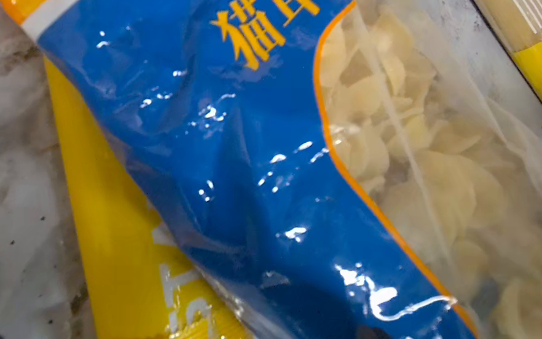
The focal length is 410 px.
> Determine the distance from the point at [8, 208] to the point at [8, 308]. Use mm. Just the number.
29
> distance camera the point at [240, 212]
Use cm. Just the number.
10.1
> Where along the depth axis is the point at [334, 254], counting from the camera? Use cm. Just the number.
10.6
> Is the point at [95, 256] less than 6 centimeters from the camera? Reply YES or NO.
NO
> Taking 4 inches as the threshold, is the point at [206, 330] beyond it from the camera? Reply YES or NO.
YES
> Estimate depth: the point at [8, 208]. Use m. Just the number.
0.121
